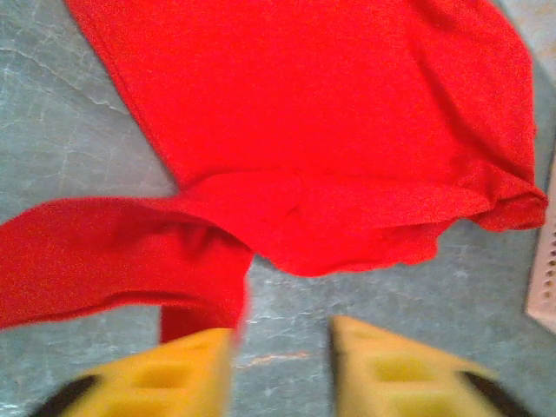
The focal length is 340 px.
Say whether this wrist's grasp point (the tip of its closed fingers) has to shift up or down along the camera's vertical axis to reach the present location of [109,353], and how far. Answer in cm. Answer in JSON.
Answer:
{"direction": "down", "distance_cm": 5.0}

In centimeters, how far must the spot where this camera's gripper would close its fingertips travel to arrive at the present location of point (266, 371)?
18.1

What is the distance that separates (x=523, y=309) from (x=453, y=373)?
51.4 centimetres

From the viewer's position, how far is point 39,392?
181mm

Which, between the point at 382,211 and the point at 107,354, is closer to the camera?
the point at 107,354

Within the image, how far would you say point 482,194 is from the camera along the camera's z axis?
14.15 inches

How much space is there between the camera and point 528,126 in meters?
0.37

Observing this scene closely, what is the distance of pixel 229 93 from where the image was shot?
0.24 meters

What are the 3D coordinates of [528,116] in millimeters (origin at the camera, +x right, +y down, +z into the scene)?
(278, -101, 369)

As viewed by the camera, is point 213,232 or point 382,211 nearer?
point 213,232

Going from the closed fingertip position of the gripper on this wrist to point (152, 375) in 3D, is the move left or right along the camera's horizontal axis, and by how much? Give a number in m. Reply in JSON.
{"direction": "left", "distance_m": 0.027}

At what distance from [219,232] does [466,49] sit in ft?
1.05

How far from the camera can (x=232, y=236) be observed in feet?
0.73

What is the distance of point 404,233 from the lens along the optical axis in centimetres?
31.5

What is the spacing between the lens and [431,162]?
35.5 centimetres

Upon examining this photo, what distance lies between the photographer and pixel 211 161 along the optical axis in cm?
23.1

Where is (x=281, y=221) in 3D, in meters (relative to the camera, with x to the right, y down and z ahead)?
(0.005, 0.009, 0.246)

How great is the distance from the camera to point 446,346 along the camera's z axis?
0.37 metres

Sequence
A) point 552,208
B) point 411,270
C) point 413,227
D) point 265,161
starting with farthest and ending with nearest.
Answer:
1. point 552,208
2. point 411,270
3. point 413,227
4. point 265,161

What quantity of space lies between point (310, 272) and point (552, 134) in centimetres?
50.9

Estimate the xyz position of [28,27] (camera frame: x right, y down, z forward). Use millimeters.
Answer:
(-133, -99, 184)

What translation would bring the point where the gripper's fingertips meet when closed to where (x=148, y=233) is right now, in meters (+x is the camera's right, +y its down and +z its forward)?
(-0.073, -0.021, 0.104)

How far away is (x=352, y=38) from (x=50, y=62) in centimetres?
23.3

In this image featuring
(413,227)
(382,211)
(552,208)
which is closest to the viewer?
(382,211)

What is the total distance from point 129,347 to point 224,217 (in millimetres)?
97

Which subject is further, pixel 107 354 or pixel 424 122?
pixel 424 122

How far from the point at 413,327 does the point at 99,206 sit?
0.31 metres
